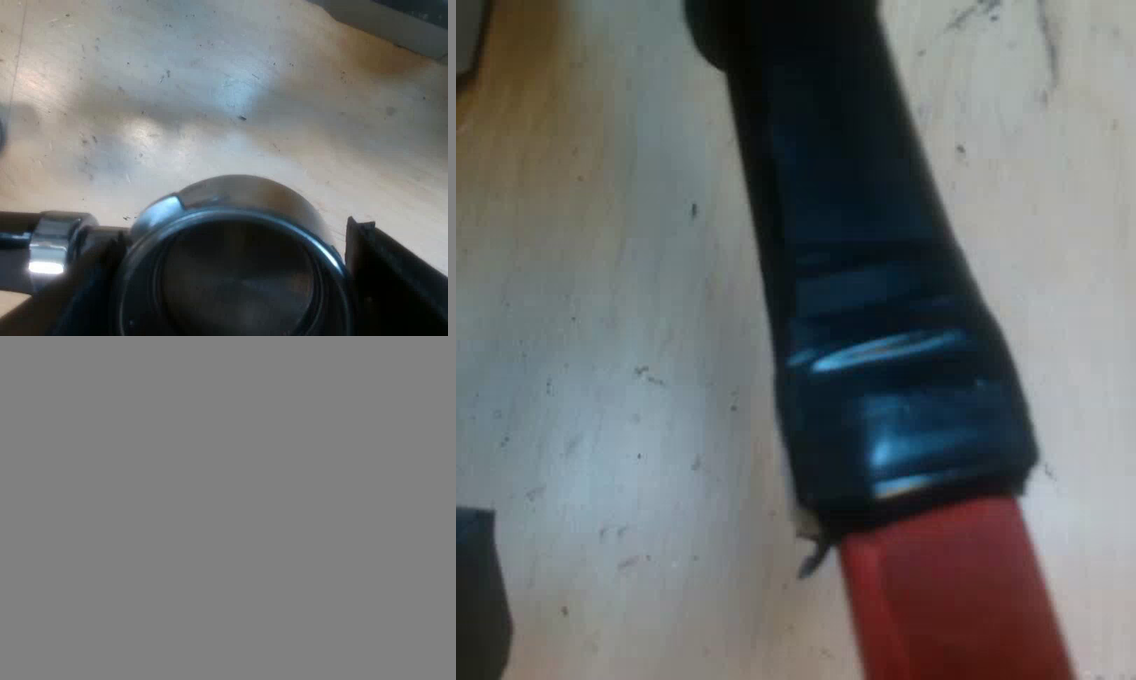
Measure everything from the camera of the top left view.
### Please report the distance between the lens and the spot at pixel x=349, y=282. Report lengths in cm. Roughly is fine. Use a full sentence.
Looking through the camera, the spot at pixel x=349, y=282 is about 10 cm away.

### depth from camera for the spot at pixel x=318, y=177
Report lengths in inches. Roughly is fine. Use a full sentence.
The camera is separated from the spot at pixel x=318, y=177 by 10 in.

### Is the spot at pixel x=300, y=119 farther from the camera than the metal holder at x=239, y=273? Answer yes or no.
Yes

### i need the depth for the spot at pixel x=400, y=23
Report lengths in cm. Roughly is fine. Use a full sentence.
Seen from the camera, the spot at pixel x=400, y=23 lies at a depth of 19 cm.

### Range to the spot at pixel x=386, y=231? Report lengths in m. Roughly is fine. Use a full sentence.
The z-distance from the camera to the spot at pixel x=386, y=231 is 0.26 m.

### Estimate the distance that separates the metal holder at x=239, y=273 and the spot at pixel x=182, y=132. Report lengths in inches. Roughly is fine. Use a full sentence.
The 3D distance between the metal holder at x=239, y=273 and the spot at pixel x=182, y=132 comes to 6 in.

